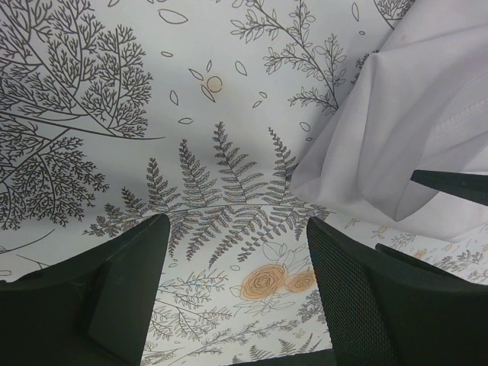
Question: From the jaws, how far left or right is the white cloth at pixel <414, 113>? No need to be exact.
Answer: 9 centimeters right

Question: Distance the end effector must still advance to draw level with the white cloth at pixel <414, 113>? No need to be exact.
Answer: 4 centimeters

